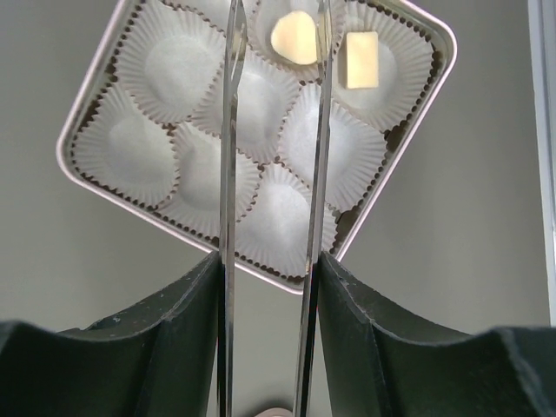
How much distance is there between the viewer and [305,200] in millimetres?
247

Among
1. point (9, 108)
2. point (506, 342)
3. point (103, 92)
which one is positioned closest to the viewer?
point (506, 342)

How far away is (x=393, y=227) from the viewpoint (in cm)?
27.1

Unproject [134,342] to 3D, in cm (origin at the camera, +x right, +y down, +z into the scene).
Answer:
(-2.2, 2.0, 5.2)

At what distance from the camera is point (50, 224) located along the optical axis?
0.259 metres

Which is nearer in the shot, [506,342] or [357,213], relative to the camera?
[506,342]

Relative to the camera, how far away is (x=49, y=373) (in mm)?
37

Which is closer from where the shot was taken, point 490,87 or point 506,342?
point 506,342

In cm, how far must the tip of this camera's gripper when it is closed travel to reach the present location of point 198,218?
10.5

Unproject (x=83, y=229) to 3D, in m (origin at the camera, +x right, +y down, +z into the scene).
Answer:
(-0.150, 0.014, 0.260)

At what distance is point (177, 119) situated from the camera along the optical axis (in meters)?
0.218

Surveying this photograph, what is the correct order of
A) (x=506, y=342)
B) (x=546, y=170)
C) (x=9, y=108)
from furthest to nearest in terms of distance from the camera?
(x=546, y=170) → (x=9, y=108) → (x=506, y=342)

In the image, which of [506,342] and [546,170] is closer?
[506,342]

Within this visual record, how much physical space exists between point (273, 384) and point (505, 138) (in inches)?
10.82

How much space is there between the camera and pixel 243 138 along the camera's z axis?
8.92 inches

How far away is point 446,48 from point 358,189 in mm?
100

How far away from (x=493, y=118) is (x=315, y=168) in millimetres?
152

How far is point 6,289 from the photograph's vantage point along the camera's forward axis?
0.868 ft

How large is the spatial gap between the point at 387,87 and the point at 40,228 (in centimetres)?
27.6

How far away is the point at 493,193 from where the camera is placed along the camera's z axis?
27.1cm

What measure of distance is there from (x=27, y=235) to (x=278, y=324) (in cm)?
20.8

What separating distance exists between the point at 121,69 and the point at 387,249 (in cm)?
23.0

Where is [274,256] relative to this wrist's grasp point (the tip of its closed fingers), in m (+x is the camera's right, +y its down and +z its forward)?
(0.001, 0.013, 0.098)

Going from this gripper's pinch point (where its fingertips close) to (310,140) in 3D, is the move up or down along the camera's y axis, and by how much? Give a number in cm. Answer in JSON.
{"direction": "up", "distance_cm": 6.7}

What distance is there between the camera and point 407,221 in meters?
0.271

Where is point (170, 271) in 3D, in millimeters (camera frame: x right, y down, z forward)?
(-85, 47, 268)

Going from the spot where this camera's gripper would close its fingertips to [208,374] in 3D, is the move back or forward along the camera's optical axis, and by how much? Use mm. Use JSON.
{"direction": "back", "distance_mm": 42}
